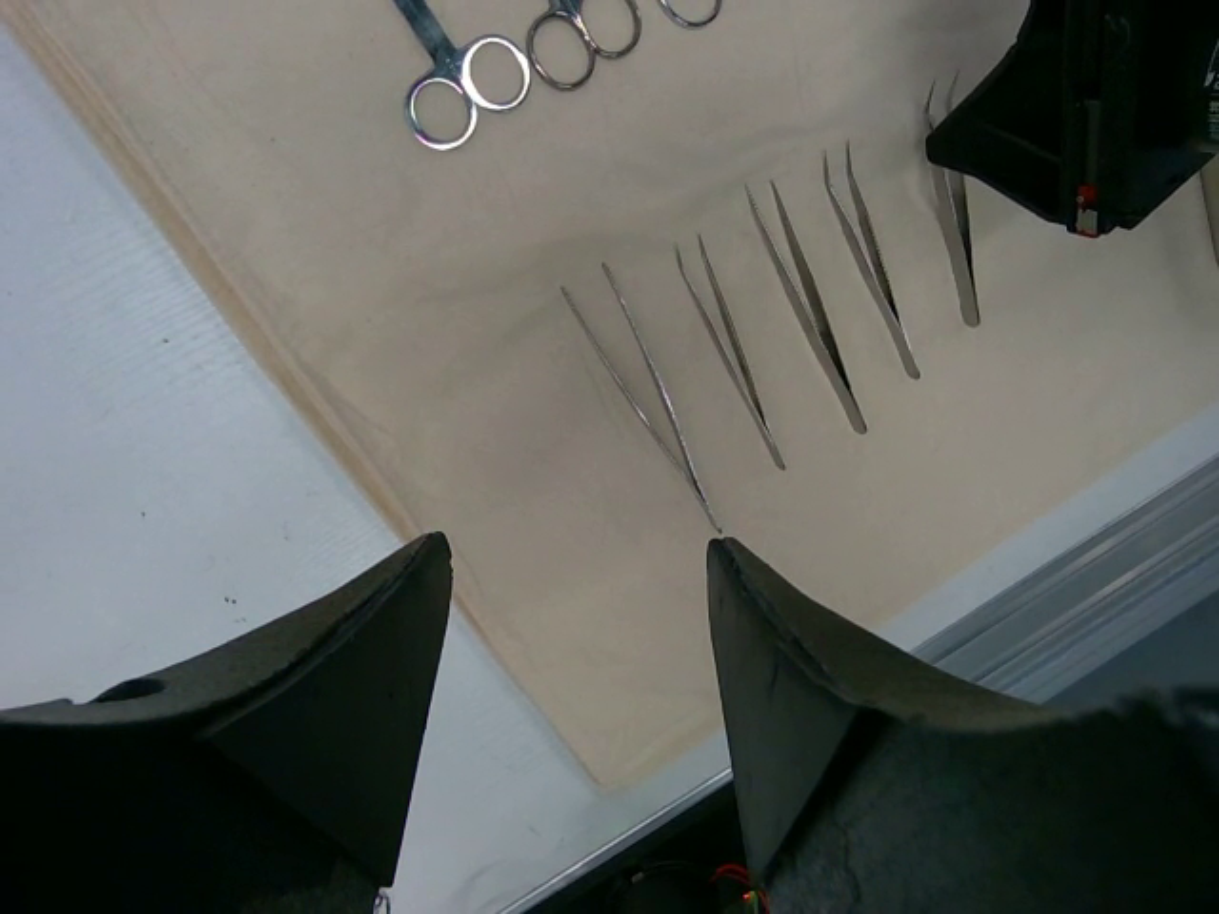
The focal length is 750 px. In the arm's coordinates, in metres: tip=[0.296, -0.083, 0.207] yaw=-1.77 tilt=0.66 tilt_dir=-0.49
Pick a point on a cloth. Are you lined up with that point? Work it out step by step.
Cloth: pixel (387, 271)
Where the gripper would land if it went straight down: (507, 396)
Offset right in the picture ~ -0.048 m
Offset up in the picture ~ 0.054 m
Picture right, in the arm's axes = (cos(yaw), sin(yaw)) = (cos(-1.77), sin(-1.77)) = (-0.198, -0.980)
Picture up, in the arm's axes = (-sin(yaw), cos(yaw)) = (0.980, -0.198)
Move = offset right * picture right + offset up * picture up = -0.048 * (-0.198, -0.980) + 0.054 * (0.980, -0.198) = (0.062, 0.036) m
New position = tip + move = (0.296, -0.083) + (0.062, 0.036) = (0.358, -0.047) m
Distance to move = sqrt(0.062**2 + 0.036**2) = 0.072 m
Lined up (within 0.02 m)? 0.072 >= 0.02, so no
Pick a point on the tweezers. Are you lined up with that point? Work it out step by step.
Tweezers: pixel (682, 465)
Where the gripper would land if it went straight down: (507, 396)
Offset right in the picture ~ 0.083 m
Offset up in the picture ~ -0.036 m
Picture right, in the arm's axes = (cos(yaw), sin(yaw)) = (cos(-1.77), sin(-1.77)) = (-0.198, -0.980)
Picture up, in the arm's axes = (-sin(yaw), cos(yaw)) = (0.980, -0.198)
Move = offset right * picture right + offset up * picture up = 0.083 * (-0.198, -0.980) + (-0.036) * (0.980, -0.198) = (-0.052, -0.074) m
New position = tip + move = (0.296, -0.083) + (-0.052, -0.074) = (0.244, -0.157) m
Distance to move = sqrt((-0.052)**2 + (-0.074)**2) = 0.090 m
Lined up (within 0.02 m)? 0.090 >= 0.02, so no
